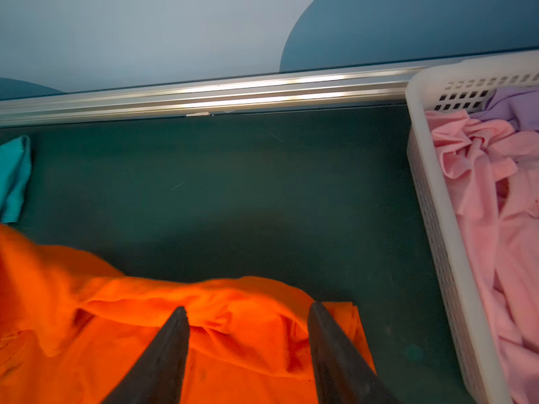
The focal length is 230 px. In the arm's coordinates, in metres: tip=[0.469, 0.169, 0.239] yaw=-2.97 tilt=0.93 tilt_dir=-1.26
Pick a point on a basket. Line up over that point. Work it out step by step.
Basket: pixel (434, 196)
Spot straight below the gripper: (273, 312)
Error right in the picture ≈ 0.163 m
Error up in the picture ≈ 0.092 m
Picture right, in the arm's axes = (cos(yaw), sin(yaw)) = (cos(-2.97), sin(-2.97)) = (-0.985, -0.171)
Picture up, in the arm's axes = (-sin(yaw), cos(yaw)) = (0.171, -0.985)
Move = error right * picture right + error up * picture up = 0.163 * (-0.985, -0.171) + 0.092 * (0.171, -0.985) = (-0.145, -0.118) m
New position = tip + move = (0.469, 0.169) + (-0.145, -0.118) = (0.324, 0.051) m
Distance to move = sqrt((-0.145)^2 + (-0.118)^2) = 0.187 m
Lined up already (within 0.02 m)? 0.187 >= 0.02, so no
